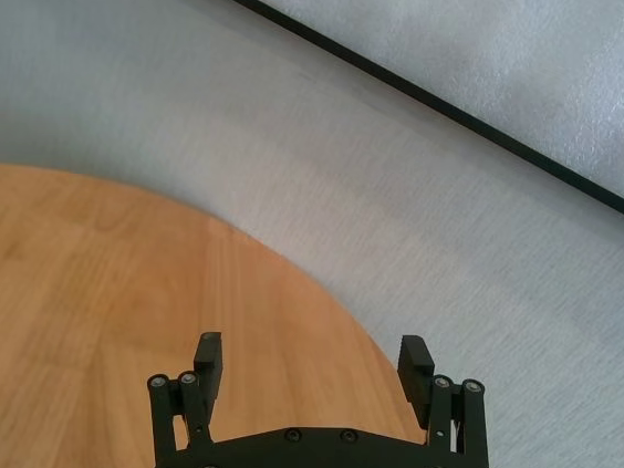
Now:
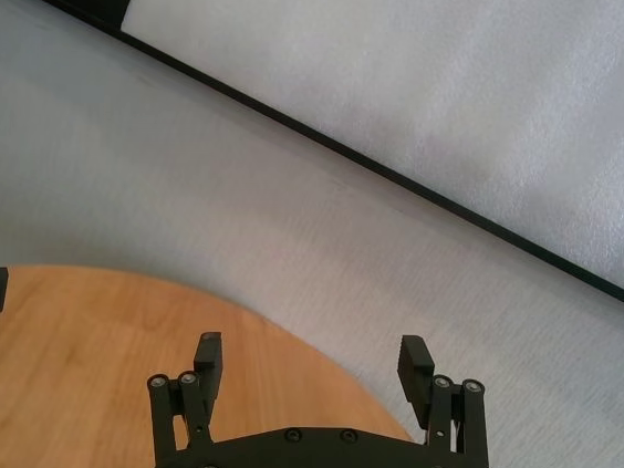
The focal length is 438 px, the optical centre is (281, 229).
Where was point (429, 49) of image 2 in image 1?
out of view
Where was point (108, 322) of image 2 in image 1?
[57, 221]
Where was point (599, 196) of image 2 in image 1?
[591, 84]
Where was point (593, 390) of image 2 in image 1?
[564, 297]
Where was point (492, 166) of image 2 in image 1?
[475, 51]
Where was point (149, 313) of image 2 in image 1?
[105, 215]
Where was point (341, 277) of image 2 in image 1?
[311, 181]
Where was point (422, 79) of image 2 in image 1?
out of view
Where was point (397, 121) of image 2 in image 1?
out of view
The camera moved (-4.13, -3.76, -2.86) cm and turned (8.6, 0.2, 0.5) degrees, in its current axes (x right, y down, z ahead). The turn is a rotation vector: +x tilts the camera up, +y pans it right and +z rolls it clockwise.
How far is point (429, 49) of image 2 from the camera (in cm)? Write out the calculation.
Same point in image 1: out of view, so can't triangulate
Estimated depth ~ 44.1 cm
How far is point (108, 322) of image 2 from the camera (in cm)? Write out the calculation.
Same point in image 1: (57, 221)
Lens distortion: small
Without the rotation = (57, 221) rotated by (-8.6, -0.2, -0.5) degrees = (53, 289)
Shift in x = 53 - 108 = -55 px
Pixels from centre = 53 - 281 = -228 px
Depth = (focal length * move right - pixels from centre * move ahead) / shift = (438 * (-4.13) - (-228) * (-2.86)) / (-55) = (-1808.94 - 652.08) / (-55) = -2461.02 / (-55) = 44.7 cm
